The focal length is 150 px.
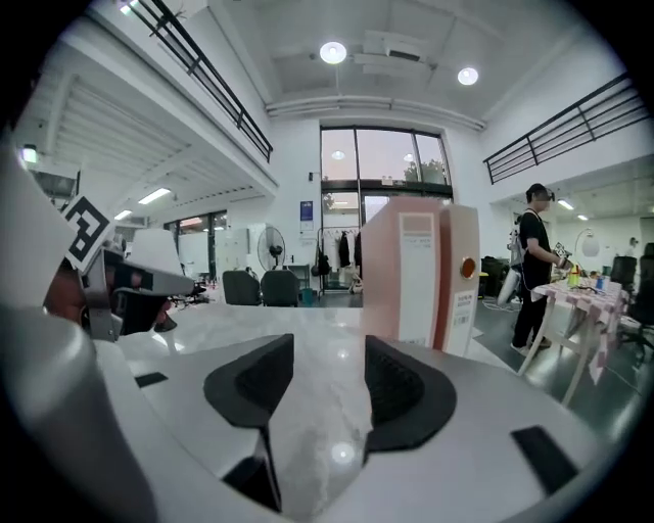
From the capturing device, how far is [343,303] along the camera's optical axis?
2.940m

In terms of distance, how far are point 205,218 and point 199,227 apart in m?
0.357

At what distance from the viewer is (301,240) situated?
11.209 feet

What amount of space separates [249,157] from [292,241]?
189.5 centimetres

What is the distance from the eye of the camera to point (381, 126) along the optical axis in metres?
3.384

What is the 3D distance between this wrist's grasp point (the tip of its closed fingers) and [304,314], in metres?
0.573

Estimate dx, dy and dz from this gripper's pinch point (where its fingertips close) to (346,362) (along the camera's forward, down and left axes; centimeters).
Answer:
(22.9, 19.8, -4.9)

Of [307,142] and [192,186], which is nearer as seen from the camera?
[192,186]

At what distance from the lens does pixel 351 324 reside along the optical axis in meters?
0.543

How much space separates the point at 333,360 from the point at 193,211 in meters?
5.379

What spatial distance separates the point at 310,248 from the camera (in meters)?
3.418

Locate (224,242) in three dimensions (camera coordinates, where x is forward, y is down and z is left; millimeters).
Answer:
(3092, -383, 2388)

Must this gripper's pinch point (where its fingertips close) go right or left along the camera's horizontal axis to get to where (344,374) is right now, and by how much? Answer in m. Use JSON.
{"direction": "right", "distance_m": 0.040}

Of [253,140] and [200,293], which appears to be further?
[200,293]

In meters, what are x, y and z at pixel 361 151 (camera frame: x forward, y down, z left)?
(3.493, -2.803, -0.816)

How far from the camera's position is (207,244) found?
12.511ft

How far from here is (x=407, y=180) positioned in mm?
3459

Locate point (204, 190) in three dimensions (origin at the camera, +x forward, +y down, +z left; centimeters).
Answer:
(300.1, -170.2, 307.4)

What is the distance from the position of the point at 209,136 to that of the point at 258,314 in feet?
7.130

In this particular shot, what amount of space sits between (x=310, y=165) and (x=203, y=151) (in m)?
2.388

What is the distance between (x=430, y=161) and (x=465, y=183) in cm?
111.1

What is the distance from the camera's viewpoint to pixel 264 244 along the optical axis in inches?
121.58

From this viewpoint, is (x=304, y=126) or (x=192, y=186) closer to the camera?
(x=192, y=186)

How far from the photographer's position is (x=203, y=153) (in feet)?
4.902

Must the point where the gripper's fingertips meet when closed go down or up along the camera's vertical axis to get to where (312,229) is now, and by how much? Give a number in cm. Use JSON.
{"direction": "up", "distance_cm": 73.0}
